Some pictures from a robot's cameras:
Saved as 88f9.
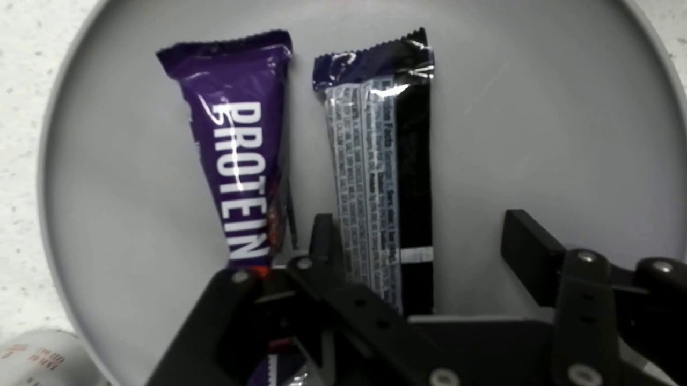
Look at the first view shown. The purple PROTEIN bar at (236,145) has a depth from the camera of 144 mm.
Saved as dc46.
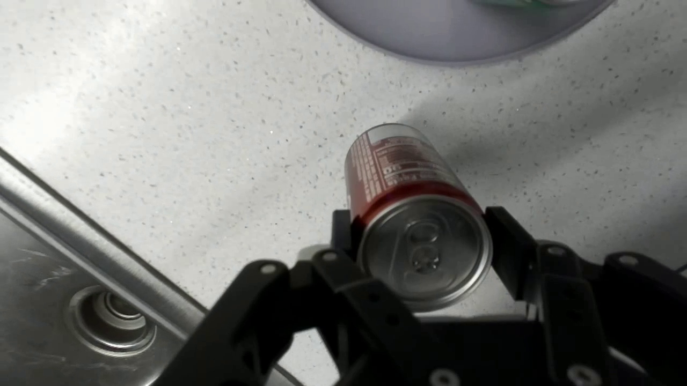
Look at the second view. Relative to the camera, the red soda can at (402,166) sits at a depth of 167 mm.
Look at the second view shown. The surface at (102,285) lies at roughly 341 mm from the camera.
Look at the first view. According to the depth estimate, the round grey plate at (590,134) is 157 mm from the camera.
